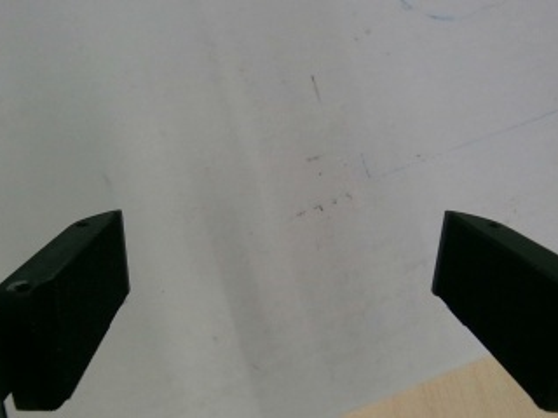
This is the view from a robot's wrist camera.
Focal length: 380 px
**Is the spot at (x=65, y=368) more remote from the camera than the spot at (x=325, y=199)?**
nope

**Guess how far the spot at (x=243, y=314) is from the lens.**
20.7 centimeters

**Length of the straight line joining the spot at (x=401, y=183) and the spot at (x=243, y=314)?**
11.6 centimeters

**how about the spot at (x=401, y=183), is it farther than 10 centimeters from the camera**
yep

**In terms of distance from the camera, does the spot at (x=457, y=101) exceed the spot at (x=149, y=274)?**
yep

